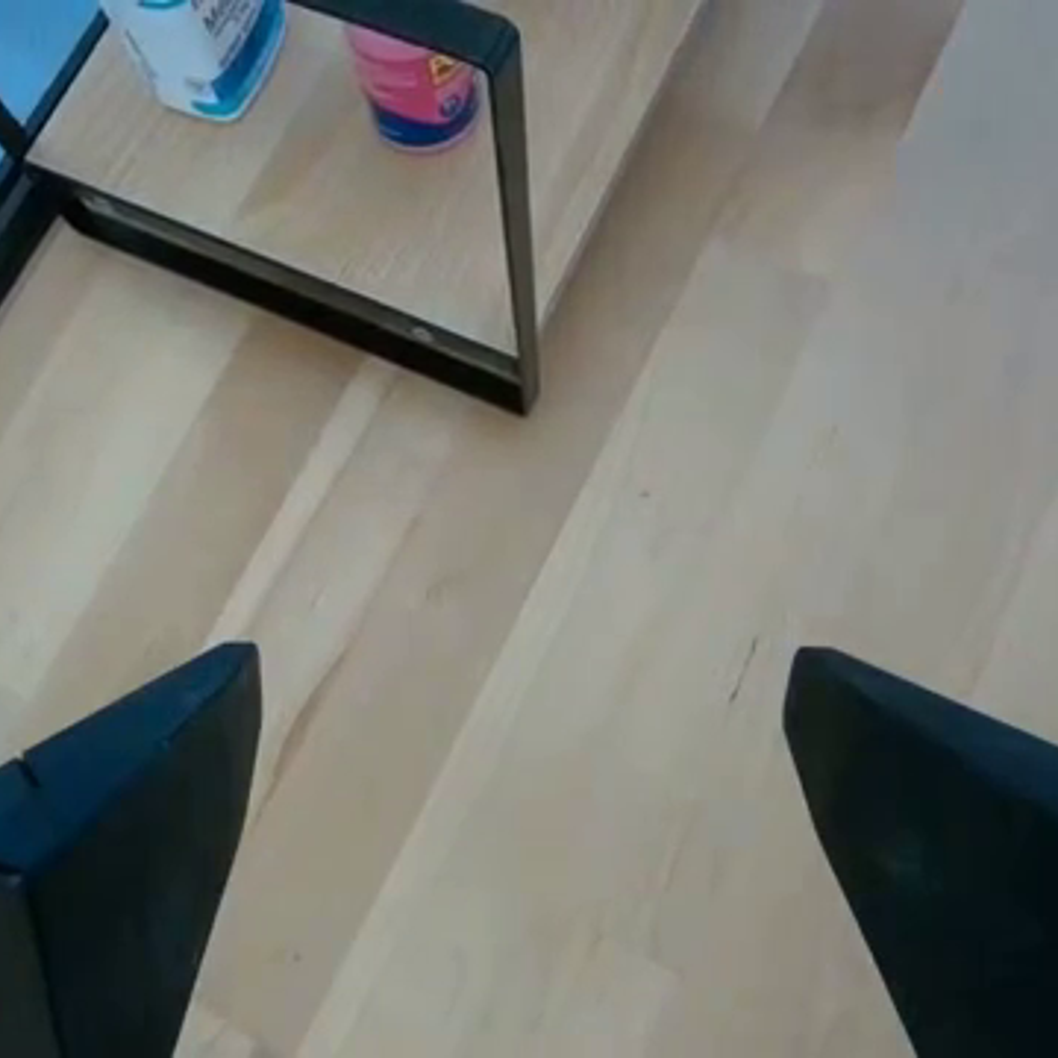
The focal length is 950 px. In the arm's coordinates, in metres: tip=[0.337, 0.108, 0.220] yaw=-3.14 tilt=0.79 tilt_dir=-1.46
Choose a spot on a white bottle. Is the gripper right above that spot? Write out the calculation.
White bottle: pixel (174, 54)
Where the gripper would land: (542, 876)
Gap right in the picture ≈ -0.104 m
Gap up in the picture ≈ 0.238 m
Picture right, in the arm's axes = (cos(yaw), sin(yaw)) = (cos(-3.14), sin(-3.14)) = (-1.000, -0.002)
Picture up, in the arm's axes = (-sin(yaw), cos(yaw)) = (0.002, -1.000)
Move = gap right · picture right + gap up · picture up = -0.104 · (-1.000, -0.002) + 0.238 · (0.002, -1.000) = (0.104, -0.238) m
New position = tip + move = (0.337, 0.108) + (0.104, -0.238) = (0.441, -0.130) m
Length of the move = √(0.104² + (-0.238)²) = 0.260 m
Lined up (within 0.02 m)? 0.260 ≥ 0.02, so no
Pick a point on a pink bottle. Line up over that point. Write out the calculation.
Pink bottle: pixel (415, 83)
Where the gripper would land: (542, 876)
Gap right in the picture ≈ -0.026 m
Gap up in the picture ≈ 0.211 m
Picture right, in the arm's axes = (cos(yaw), sin(yaw)) = (cos(-3.14), sin(-3.14)) = (-1.000, -0.002)
Picture up, in the arm's axes = (-sin(yaw), cos(yaw)) = (0.002, -1.000)
Move = gap right · picture right + gap up · picture up = -0.026 · (-1.000, -0.002) + 0.211 · (0.002, -1.000) = (0.026, -0.211) m
New position = tip + move = (0.337, 0.108) + (0.026, -0.211) = (0.363, -0.103) m
Length of the move = √(0.026² + (-0.211)²) = 0.213 m
Already lined up (within 0.02 m)? 0.213 ≥ 0.02, so no
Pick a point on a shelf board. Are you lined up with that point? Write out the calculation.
Shelf board: pixel (371, 216)
Where the gripper would land: (542, 876)
Gap right in the picture ≈ -0.046 m
Gap up in the picture ≈ 0.202 m
Picture right, in the arm's axes = (cos(yaw), sin(yaw)) = (cos(-3.14), sin(-3.14)) = (-1.000, -0.002)
Picture up, in the arm's axes = (-sin(yaw), cos(yaw)) = (0.002, -1.000)
Move = gap right · picture right + gap up · picture up = -0.046 · (-1.000, -0.002) + 0.202 · (0.002, -1.000) = (0.046, -0.202) m
New position = tip + move = (0.337, 0.108) + (0.046, -0.202) = (0.383, -0.094) m
Length of the move = √(0.046² + (-0.202)²) = 0.207 m
Lined up (within 0.02 m)? 0.207 ≥ 0.02, so no
